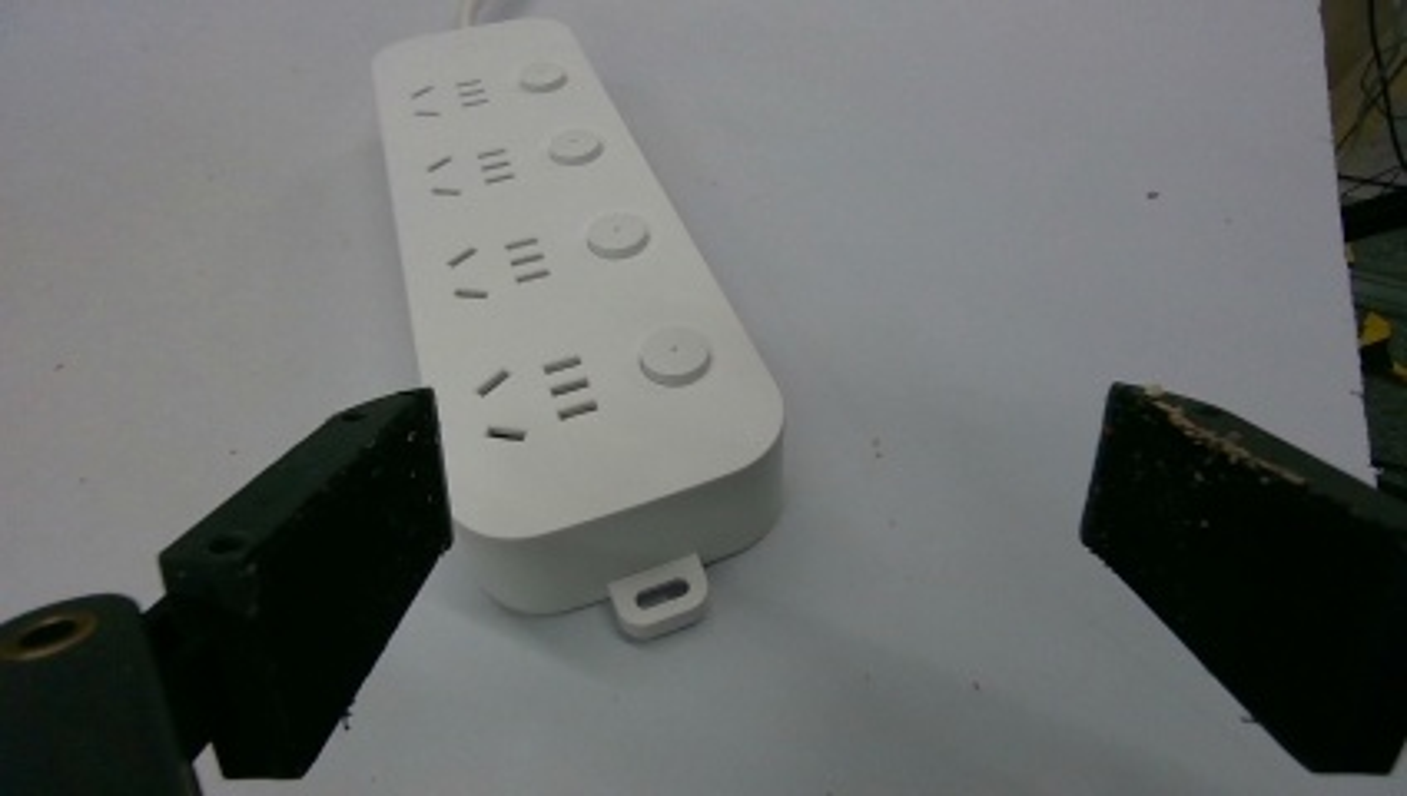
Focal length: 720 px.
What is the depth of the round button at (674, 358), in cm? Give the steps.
Real size ≈ 1.3 cm
Endpoints: (642, 358), (708, 358)
Size in pixels = 708 - 642 = 66 px
Distance from the camera = focal length · real size / size in pixels = 720 · 1.3 / 66 = 14.2 cm
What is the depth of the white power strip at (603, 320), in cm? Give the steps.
Real size ≈ 6.7 cm
Endpoints: (419, 363), (720, 293)
Size in pixels = √((720 - 419)² + (363 - 293)²) = 309 px
Distance from the camera = focal length · real size / size in pixels = 720 · 6.7 / 309 = 15.6 cm
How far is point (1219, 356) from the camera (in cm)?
19.1
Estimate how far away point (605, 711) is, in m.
0.13
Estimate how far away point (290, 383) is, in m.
0.19
